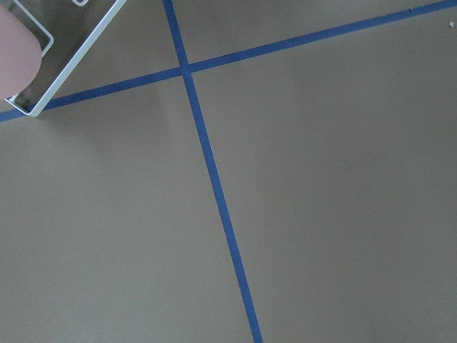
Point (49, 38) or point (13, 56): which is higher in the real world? point (13, 56)
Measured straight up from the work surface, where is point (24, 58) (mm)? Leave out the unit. 72
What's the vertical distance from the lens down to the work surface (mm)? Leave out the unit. 371
